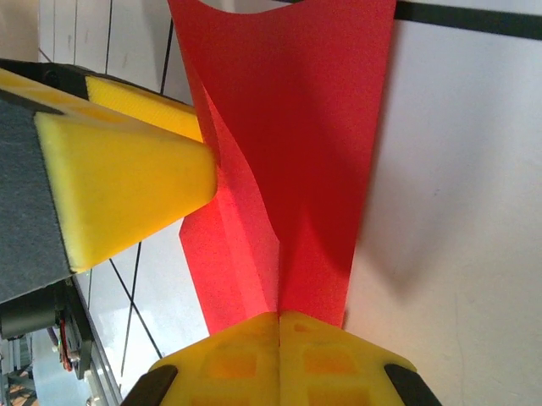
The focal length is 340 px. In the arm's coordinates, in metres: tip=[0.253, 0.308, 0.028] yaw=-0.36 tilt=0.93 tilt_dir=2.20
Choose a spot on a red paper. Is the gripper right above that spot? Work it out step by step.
Red paper: pixel (286, 80)
Where the gripper would land: (308, 319)
Gap right in the image ≈ 0.000 m
Gap up in the image ≈ 0.071 m
Image right, in the arm's axes = (cos(yaw), sin(yaw)) = (cos(-0.36), sin(-0.36)) = (0.936, -0.352)
Image up, in the arm's axes = (-sin(yaw), cos(yaw)) = (0.352, 0.936)
Move = gap right × image right + gap up × image up = 0.000 × (0.936, -0.352) + 0.071 × (0.352, 0.936) = (0.025, 0.066) m
Target = tip + move = (0.253, 0.308) + (0.025, 0.066) = (0.278, 0.374) m
Distance to move = √(0.025² + 0.066²) = 0.071 m
Lined up (within 0.02 m)? 0.071 ≥ 0.02, so no
